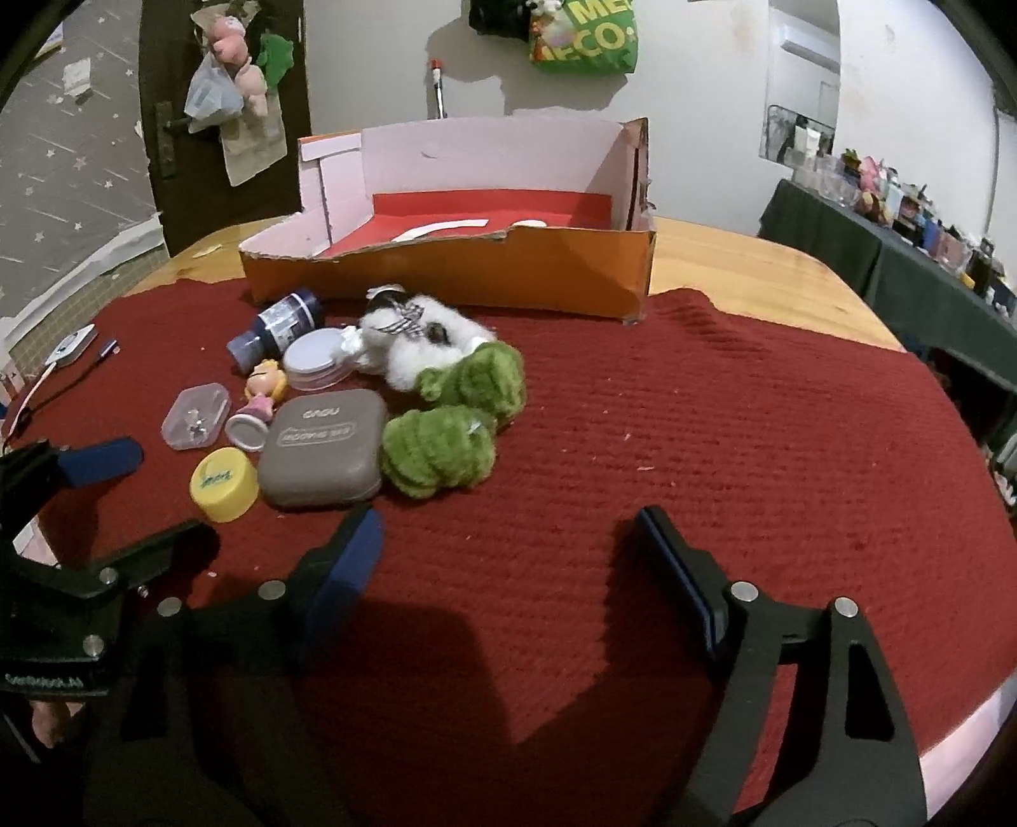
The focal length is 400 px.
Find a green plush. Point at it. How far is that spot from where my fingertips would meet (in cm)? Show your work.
Where the fingertips would meet: at (505, 514), depth ≈ 12.9 cm
Green plush: at (445, 445), depth ≈ 11.6 cm
Forward = object depth - fingertip depth = 11.6 - 12.9 = -1.3 cm
Right of the fingertips ≈ -1.8 cm
Down from the fingertips ≈ -2.5 cm
Total distance = √(forward² + right² + down²) = √((-1.3)² + (-1.8)² + (-2.5)²) = 3.3 cm
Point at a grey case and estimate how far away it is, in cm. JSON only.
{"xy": [324, 448], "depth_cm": 12.1}
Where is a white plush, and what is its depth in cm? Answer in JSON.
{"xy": [419, 350], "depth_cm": 14.7}
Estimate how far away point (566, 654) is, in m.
0.09
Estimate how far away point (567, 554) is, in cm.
11.2
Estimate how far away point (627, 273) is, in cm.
18.4
